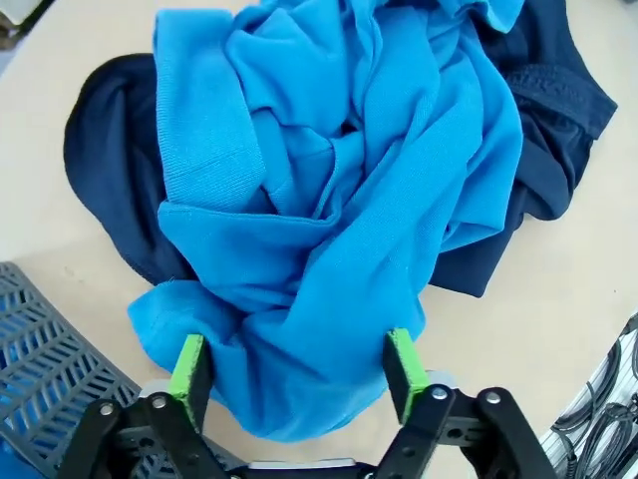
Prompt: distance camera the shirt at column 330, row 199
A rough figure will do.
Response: 14 cm

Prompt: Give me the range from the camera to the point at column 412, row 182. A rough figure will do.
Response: 14 cm

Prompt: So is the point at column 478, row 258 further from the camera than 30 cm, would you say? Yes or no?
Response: No

